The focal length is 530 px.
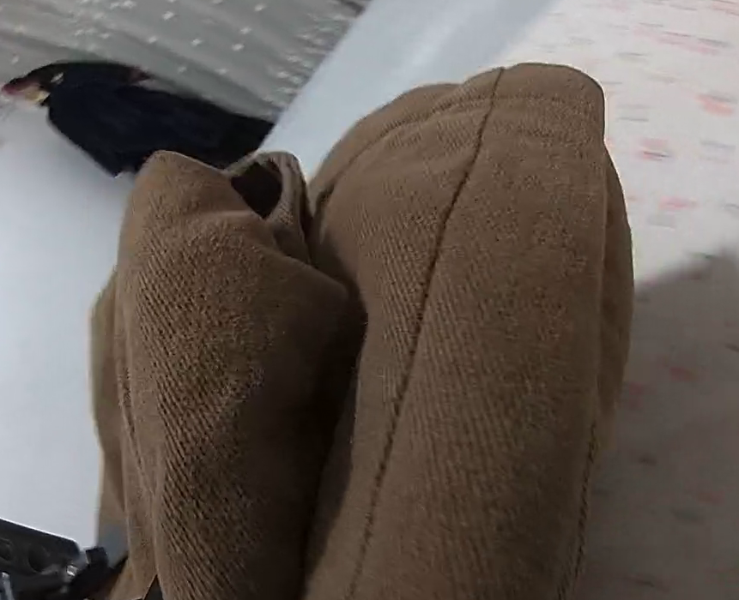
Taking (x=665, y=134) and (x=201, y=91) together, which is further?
(x=201, y=91)

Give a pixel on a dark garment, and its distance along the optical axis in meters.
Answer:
(137, 120), 2.047 meters

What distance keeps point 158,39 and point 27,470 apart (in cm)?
184.6

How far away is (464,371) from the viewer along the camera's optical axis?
76 mm

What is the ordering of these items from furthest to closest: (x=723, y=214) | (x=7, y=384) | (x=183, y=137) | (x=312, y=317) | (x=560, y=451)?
(x=183, y=137), (x=7, y=384), (x=723, y=214), (x=312, y=317), (x=560, y=451)

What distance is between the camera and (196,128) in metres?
2.149

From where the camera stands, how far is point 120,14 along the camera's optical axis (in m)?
1.900

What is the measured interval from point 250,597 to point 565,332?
66 millimetres

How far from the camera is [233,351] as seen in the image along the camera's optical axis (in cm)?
8.8

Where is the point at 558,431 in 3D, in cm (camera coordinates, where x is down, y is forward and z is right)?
(1.8, 7.1, 2.8)

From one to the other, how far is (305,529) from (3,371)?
1.873m

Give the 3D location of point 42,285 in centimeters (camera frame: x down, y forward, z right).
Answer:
(-11.0, 174.9, -123.1)

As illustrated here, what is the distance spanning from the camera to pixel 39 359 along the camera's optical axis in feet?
5.246

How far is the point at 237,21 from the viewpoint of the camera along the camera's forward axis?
2.001 metres

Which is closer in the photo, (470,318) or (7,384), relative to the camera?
(470,318)

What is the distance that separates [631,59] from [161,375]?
0.791ft

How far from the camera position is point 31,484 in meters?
1.358

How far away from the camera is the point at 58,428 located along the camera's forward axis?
1518mm
